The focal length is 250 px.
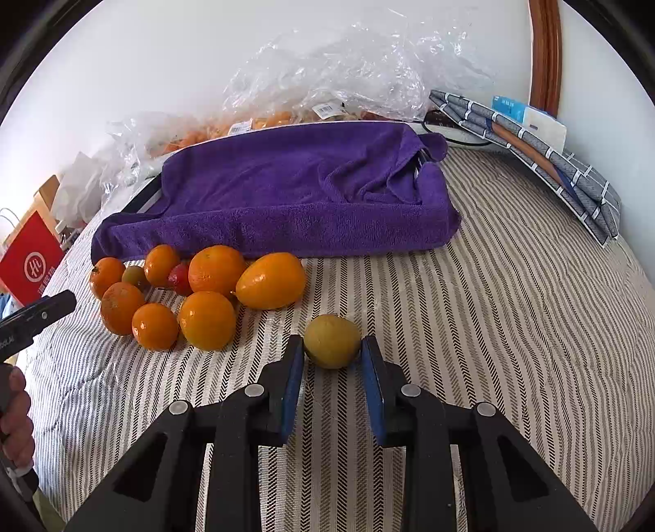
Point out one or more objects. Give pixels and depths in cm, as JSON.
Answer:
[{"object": "striped bedcover", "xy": [512, 327], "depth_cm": 12.6}, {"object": "purple towel", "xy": [295, 191], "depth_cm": 22.7}]

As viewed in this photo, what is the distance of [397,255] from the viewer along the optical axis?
0.172m

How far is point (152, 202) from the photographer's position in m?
0.261

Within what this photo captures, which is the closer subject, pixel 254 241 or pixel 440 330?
pixel 440 330

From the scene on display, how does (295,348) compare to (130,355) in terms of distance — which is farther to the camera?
(130,355)

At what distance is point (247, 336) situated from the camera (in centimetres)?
14.1

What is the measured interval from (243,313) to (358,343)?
78 millimetres

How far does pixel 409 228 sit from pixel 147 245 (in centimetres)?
22.2

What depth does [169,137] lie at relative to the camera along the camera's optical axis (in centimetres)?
34.9

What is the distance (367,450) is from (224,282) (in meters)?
0.121

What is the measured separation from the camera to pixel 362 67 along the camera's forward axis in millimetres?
309

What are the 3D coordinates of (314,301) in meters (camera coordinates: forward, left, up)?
(0.153, 0.011, -0.014)

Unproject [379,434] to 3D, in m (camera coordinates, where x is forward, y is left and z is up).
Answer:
(0.066, -0.015, -0.048)

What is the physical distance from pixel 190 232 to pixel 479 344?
0.698 ft

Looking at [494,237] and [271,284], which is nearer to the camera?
[271,284]

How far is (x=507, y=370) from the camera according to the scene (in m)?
0.109

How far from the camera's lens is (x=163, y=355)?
0.133 m

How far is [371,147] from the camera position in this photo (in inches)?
10.36
